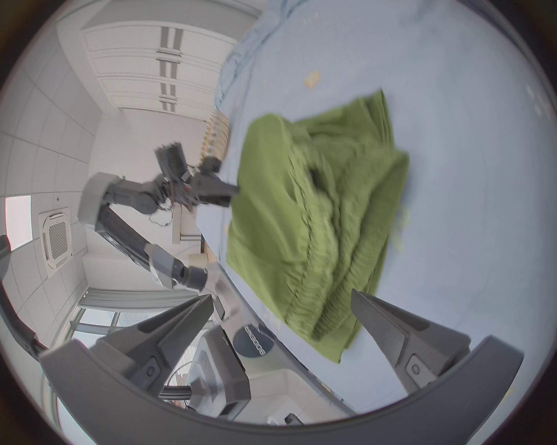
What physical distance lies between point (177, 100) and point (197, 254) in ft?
9.685

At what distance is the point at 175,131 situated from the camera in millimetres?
1939

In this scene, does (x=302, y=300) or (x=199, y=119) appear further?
(x=199, y=119)

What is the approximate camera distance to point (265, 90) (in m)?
0.303

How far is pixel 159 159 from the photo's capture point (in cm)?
22.5

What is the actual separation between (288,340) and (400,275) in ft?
0.645

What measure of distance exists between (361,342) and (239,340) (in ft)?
0.723

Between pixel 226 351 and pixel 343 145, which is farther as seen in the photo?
pixel 226 351

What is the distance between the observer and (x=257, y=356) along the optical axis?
0.662ft

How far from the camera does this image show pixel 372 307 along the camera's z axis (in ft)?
0.212

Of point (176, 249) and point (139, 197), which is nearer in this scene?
point (139, 197)

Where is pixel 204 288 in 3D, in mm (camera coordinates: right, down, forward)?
(-247, 220, 456)

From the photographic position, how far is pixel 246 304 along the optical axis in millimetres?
334

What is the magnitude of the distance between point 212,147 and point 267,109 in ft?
0.820

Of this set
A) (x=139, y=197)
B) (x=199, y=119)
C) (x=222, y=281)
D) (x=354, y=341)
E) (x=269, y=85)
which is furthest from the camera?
(x=199, y=119)

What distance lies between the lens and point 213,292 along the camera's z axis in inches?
17.18

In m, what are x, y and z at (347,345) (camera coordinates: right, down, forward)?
(0.074, 0.131, 0.124)

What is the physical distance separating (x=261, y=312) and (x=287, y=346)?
84mm

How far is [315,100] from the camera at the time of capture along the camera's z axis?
6.81 inches

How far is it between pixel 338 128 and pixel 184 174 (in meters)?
0.280

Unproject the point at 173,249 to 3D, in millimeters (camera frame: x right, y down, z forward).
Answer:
(-2389, 599, 3008)

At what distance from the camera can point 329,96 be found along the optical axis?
153 mm

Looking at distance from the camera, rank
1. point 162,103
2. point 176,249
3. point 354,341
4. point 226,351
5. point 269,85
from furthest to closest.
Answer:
point 176,249
point 162,103
point 269,85
point 226,351
point 354,341
